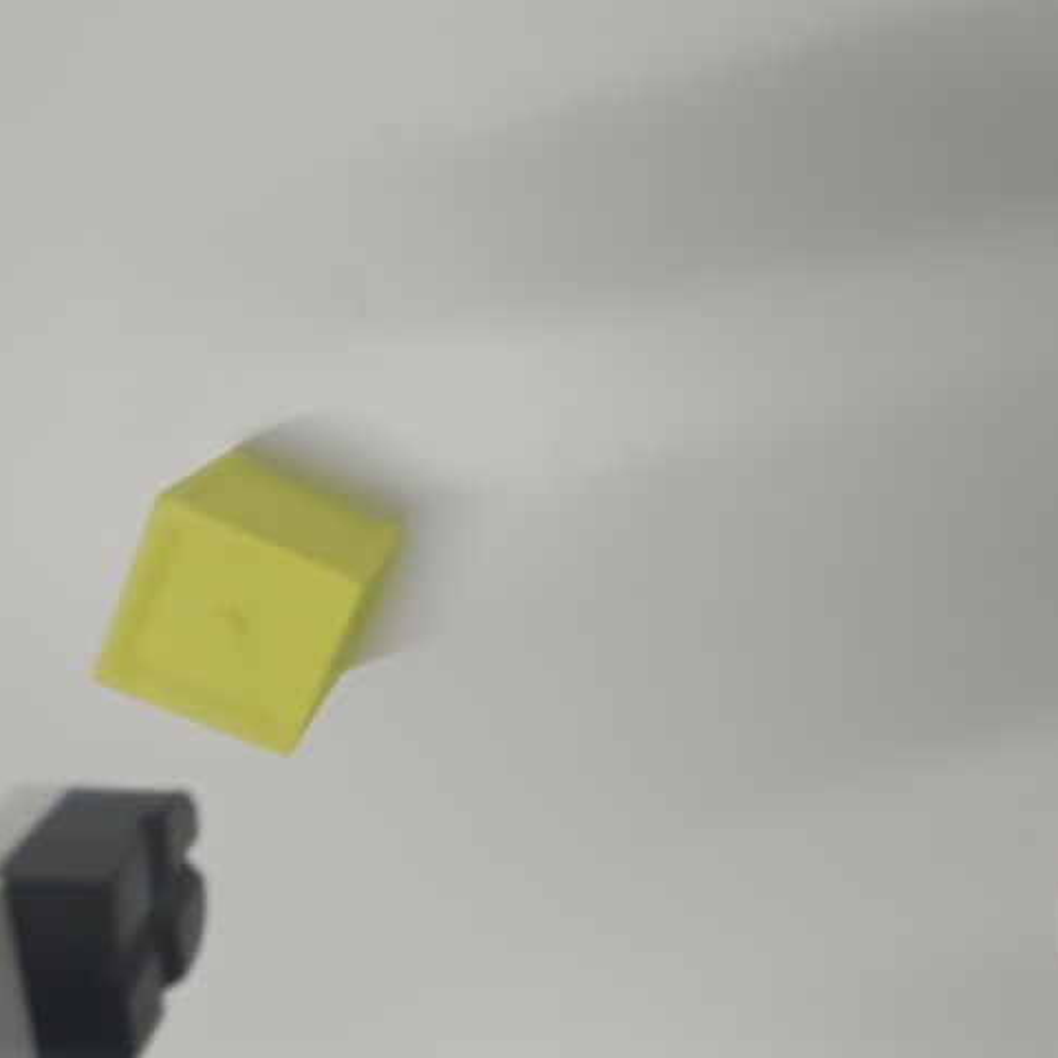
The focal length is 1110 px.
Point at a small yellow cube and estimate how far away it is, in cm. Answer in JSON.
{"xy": [256, 583], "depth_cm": 28.0}
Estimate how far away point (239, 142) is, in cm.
30.1
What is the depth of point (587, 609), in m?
0.34
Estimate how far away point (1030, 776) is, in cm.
35.5
